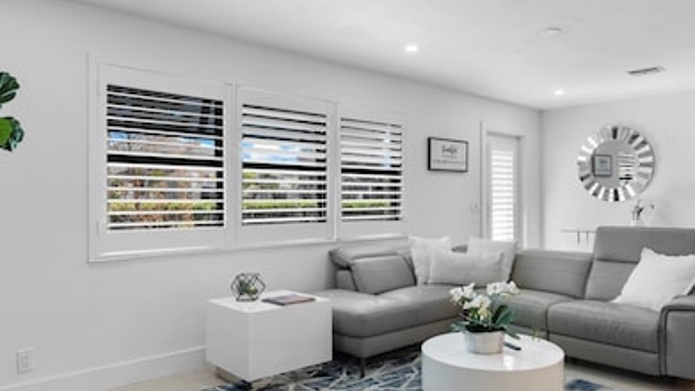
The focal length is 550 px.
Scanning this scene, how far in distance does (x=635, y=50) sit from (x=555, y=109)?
2.69 meters

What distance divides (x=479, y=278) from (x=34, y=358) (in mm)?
3119

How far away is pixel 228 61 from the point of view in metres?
4.20

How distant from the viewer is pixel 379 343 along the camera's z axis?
3.71 meters

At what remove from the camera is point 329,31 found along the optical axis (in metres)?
3.98

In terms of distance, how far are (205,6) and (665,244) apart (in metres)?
3.57

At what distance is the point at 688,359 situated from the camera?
9.79 feet

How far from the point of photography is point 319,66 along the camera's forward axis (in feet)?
15.6

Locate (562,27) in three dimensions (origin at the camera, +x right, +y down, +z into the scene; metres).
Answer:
(1.52, -1.18, 3.78)

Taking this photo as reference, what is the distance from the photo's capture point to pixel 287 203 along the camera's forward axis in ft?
14.7

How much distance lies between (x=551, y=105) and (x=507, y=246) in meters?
2.85

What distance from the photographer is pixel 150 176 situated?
3.78m

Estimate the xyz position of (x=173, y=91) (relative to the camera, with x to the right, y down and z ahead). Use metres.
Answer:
(-1.17, -0.71, 3.90)

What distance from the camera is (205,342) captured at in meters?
3.96

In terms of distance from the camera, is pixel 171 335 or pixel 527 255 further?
pixel 527 255

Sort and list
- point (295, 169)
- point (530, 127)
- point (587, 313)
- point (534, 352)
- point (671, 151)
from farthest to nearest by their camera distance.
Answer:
point (530, 127) → point (671, 151) → point (295, 169) → point (587, 313) → point (534, 352)

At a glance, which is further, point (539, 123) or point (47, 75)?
point (539, 123)

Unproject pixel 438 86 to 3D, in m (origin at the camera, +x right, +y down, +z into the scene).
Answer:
(0.96, -1.14, 5.71)

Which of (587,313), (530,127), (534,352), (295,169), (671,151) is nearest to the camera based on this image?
(534,352)

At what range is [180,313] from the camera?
3.90m

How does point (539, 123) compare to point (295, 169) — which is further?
point (539, 123)

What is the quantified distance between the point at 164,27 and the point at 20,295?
1.92m

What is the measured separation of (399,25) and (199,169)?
5.67 ft
